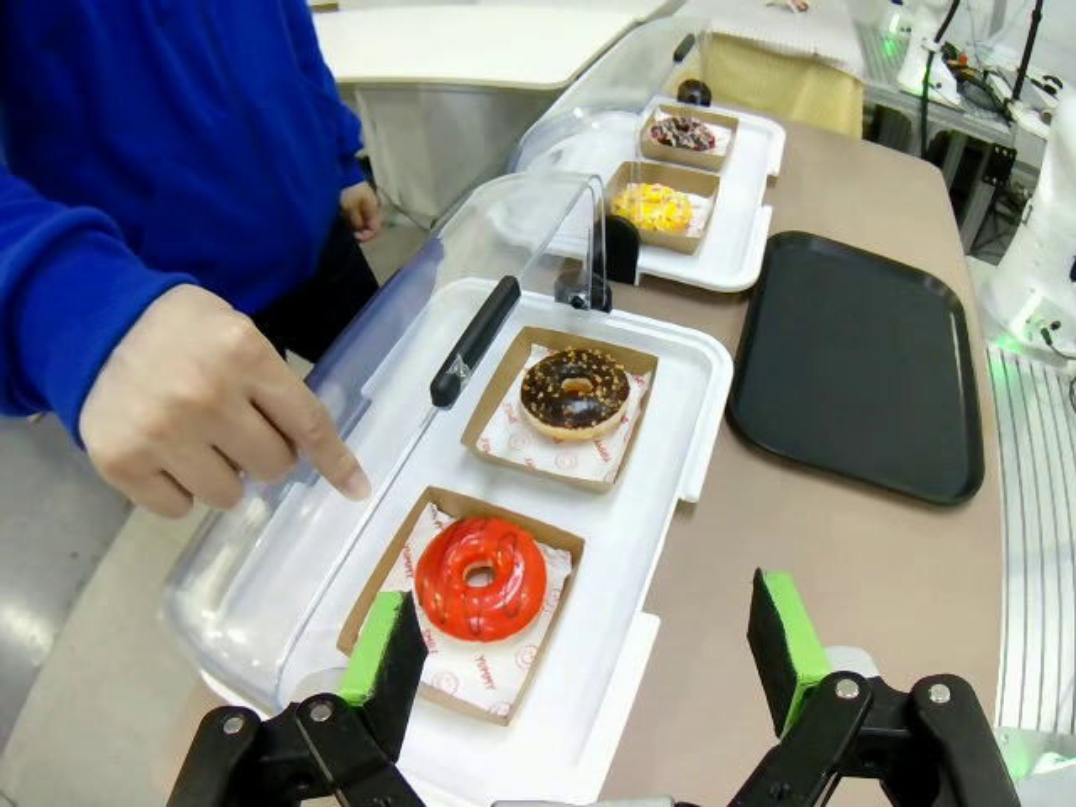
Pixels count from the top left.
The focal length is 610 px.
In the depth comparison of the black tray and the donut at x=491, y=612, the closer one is the donut.
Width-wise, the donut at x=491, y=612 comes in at 90 mm.
